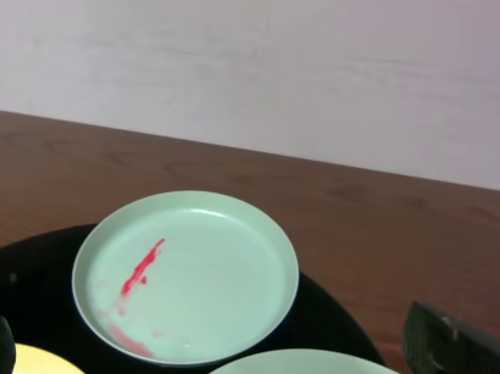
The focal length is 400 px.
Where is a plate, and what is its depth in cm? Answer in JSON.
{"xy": [188, 275], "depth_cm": 34.3}
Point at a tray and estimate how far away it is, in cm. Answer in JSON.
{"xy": [11, 284], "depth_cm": 33.8}
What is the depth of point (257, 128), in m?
0.60
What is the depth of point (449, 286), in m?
0.37
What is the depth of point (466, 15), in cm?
46.9
